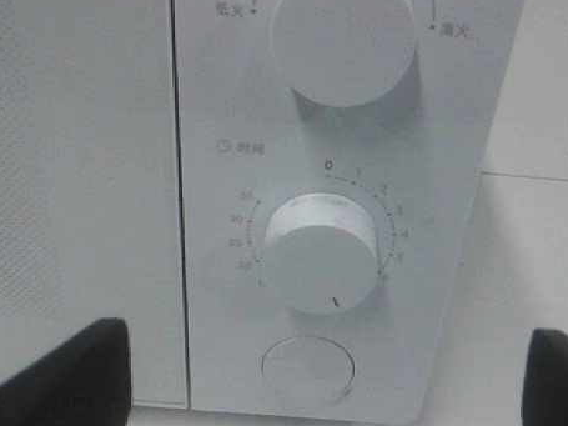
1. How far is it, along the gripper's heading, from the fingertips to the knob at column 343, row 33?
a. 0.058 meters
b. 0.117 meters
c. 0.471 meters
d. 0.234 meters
a
